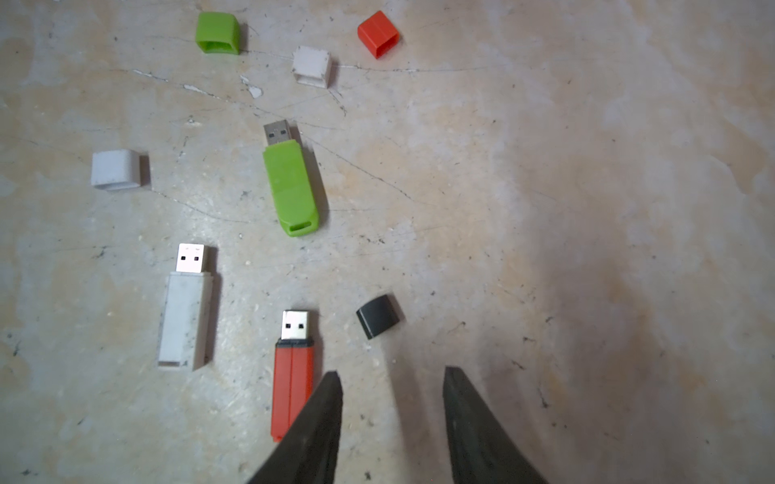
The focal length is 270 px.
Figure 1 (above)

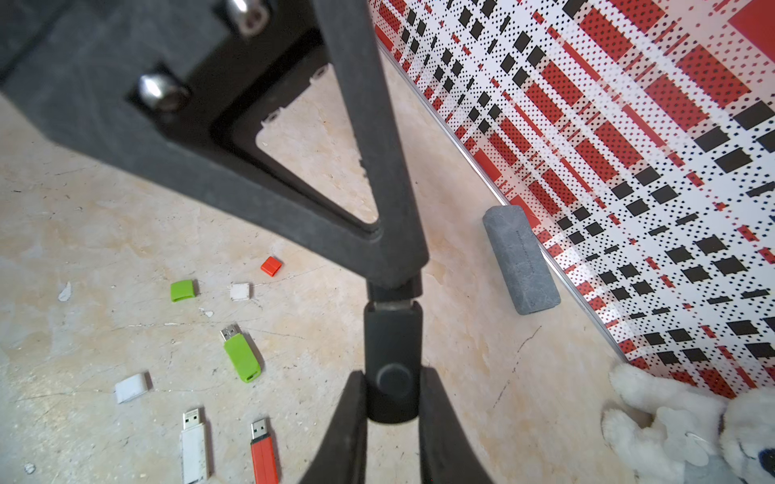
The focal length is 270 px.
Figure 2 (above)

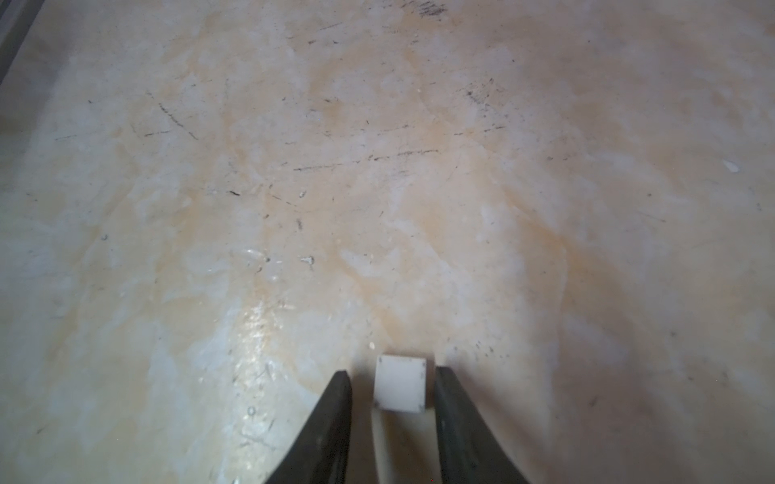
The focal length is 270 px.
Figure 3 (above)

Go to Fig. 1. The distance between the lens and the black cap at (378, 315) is 13.2 centimetres.
